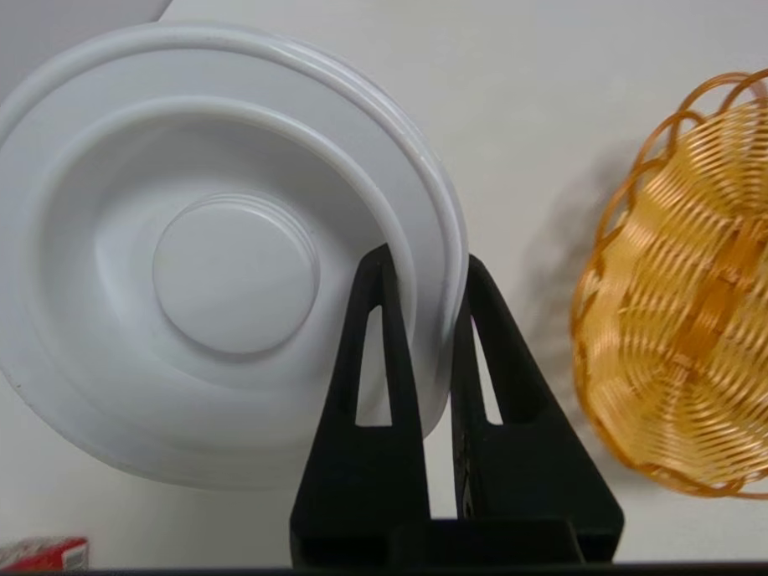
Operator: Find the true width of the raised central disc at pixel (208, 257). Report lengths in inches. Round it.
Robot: Something like 2 inches.
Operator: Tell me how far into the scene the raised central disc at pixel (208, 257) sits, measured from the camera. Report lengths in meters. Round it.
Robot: 0.18 meters.
